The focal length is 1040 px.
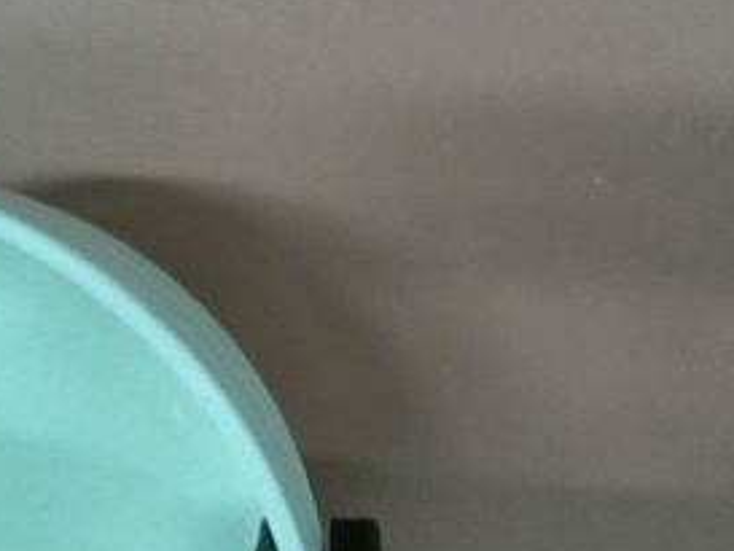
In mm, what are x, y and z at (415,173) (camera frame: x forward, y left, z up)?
(170, -8, 17)

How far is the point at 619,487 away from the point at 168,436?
0.258ft

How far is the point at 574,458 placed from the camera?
182mm

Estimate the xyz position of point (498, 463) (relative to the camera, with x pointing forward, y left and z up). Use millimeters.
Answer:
(184, -23, -33)

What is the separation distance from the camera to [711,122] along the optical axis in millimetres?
161

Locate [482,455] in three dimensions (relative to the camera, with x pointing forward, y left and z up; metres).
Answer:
(0.184, -0.020, -0.031)

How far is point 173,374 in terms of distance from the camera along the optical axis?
176mm

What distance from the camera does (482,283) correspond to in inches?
6.85

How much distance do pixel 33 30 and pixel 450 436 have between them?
98 millimetres

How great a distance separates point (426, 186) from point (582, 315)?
0.03 metres

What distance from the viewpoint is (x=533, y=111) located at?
16.4 cm

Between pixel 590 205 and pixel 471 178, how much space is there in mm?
20

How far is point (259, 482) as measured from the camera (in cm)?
14.6

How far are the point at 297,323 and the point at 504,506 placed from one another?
0.05m

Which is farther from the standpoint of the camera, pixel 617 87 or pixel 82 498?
pixel 82 498

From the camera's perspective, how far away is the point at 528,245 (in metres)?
0.17

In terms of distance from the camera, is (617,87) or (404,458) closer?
(617,87)

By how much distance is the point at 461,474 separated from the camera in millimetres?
185

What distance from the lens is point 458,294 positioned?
175 mm

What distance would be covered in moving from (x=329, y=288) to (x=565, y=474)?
2.06 inches
